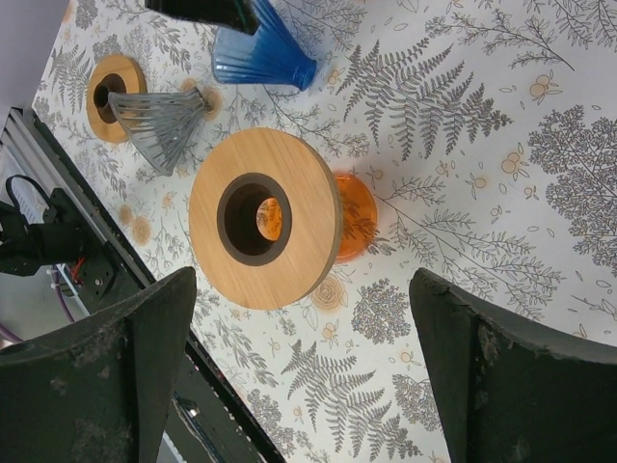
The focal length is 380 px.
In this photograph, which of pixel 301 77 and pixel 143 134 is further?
pixel 143 134

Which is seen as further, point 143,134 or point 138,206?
point 138,206

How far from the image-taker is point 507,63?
0.296m

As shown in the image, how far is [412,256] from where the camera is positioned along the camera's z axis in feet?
1.117

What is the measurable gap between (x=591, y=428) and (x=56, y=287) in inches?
28.68

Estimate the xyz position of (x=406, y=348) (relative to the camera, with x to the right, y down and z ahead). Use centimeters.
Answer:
(9.2, 10.7, 34.7)

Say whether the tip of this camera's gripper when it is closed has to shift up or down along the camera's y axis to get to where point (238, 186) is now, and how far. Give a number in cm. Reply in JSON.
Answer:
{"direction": "up", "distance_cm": 4.9}

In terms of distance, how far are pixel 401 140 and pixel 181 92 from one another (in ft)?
0.957

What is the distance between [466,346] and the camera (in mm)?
99

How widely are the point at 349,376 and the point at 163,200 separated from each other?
32.1 cm

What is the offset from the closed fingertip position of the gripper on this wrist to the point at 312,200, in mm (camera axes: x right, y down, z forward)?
(6, -37, 77)

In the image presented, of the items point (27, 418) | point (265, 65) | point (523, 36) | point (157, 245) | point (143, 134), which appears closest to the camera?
point (27, 418)

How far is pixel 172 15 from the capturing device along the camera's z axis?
0.267 m

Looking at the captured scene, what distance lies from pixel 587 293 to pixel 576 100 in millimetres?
143

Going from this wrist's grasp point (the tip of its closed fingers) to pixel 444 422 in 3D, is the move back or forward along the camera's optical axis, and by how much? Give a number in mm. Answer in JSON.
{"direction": "back", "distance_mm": 34}

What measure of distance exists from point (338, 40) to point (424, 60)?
9.0 centimetres

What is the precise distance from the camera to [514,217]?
0.981ft

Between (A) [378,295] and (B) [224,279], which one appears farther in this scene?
(A) [378,295]

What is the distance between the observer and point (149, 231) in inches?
20.19

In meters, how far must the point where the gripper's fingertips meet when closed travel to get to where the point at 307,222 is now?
0.083

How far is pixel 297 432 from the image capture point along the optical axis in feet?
1.344

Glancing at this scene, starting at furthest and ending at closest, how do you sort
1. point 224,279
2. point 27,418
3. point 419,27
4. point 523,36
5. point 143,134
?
point 143,134, point 419,27, point 523,36, point 224,279, point 27,418

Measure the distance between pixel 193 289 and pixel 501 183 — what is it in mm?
261

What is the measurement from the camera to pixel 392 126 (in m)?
0.343

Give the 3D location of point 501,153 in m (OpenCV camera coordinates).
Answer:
(0.157, -0.063, 0.301)

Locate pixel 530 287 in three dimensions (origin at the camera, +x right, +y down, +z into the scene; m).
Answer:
(0.177, 0.043, 0.296)

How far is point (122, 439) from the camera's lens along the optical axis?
0.090 m
